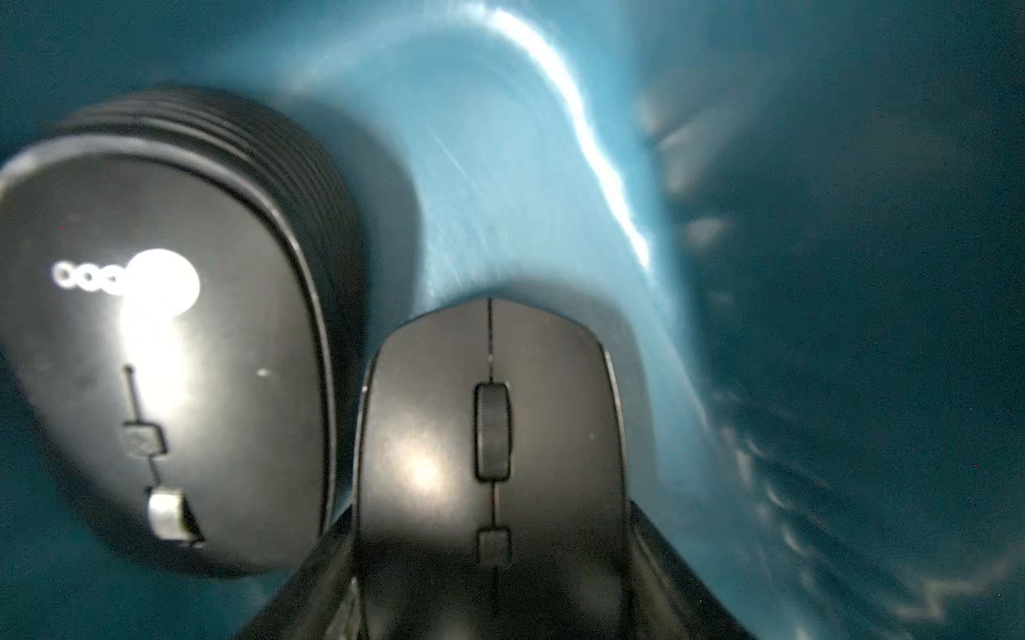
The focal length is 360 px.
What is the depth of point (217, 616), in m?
0.10
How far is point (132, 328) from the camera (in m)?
0.07
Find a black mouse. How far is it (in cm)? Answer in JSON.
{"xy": [183, 263], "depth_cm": 6.8}
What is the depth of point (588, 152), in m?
0.09
